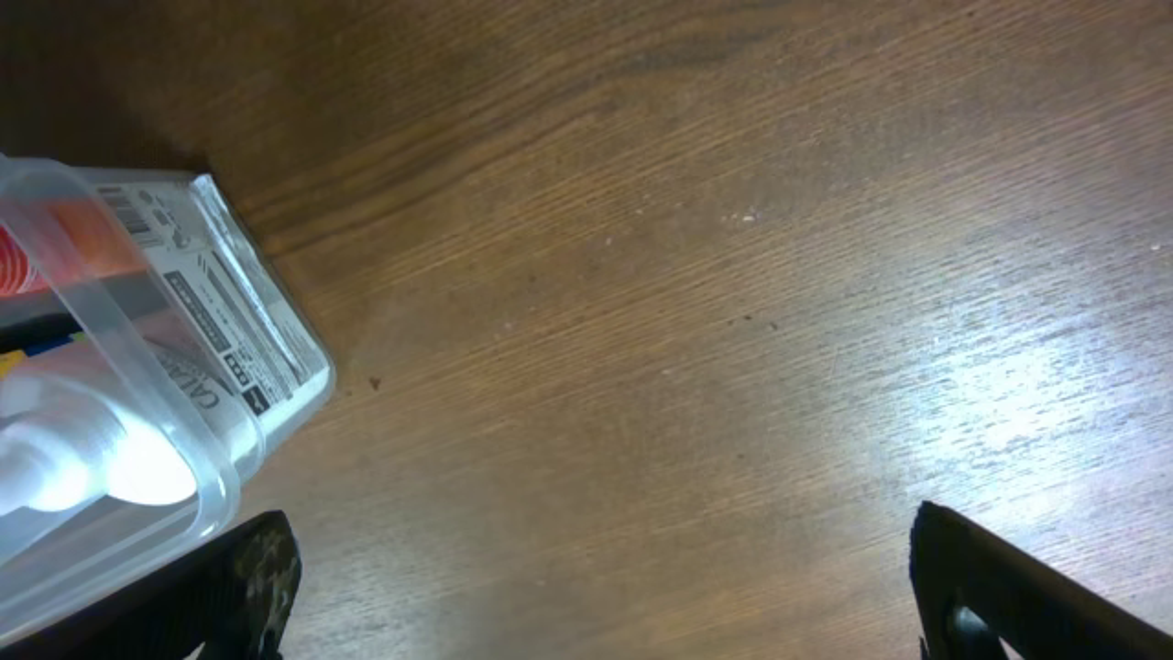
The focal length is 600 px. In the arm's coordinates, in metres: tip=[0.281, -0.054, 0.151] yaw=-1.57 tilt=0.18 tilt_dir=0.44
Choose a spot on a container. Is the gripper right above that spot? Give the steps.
Container: at (149, 411)
Spot straight below the gripper: (613, 311)
Gap right in the picture ≈ -0.128 m
Gap up in the picture ≈ -0.010 m
Picture right, in the arm's axes = (cos(yaw), sin(yaw)) = (cos(-1.57), sin(-1.57)) = (0.001, -1.000)
Picture up, in the arm's axes = (-sin(yaw), cos(yaw)) = (1.000, 0.001)
Move = gap right * picture right + gap up * picture up = -0.128 * (0.001, -1.000) + (-0.010) * (1.000, 0.001) = (-0.010, 0.128) m
Target = tip + move = (0.281, -0.054) + (-0.010, 0.128) = (0.271, 0.074) m
Distance to move = sqrt((-0.010)^2 + 0.128^2) = 0.128 m
Lined up (within 0.02 m)? 0.128 >= 0.02, so no
